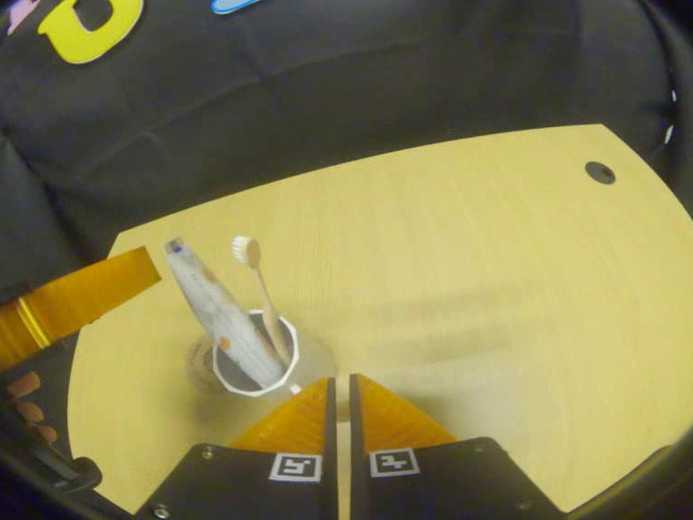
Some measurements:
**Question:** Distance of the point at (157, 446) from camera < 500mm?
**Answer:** Yes.

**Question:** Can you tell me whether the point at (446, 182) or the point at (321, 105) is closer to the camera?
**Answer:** The point at (446, 182).

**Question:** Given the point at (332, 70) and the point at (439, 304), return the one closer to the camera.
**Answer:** The point at (439, 304).

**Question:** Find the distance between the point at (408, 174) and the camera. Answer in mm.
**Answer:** 441mm.

